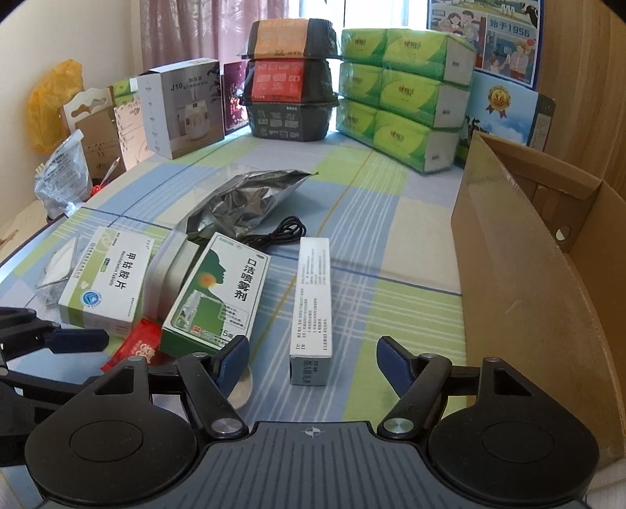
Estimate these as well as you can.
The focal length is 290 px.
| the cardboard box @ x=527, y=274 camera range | 0.131 m. |
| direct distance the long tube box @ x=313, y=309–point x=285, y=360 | 0.047 m. |
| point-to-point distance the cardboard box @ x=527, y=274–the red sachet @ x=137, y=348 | 0.262 m. |
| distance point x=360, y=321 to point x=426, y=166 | 0.335 m. |
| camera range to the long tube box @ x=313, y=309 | 0.201 m. |
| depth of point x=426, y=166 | 0.446 m. |
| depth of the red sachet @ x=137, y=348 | 0.184 m. |
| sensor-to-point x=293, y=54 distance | 0.428 m. |
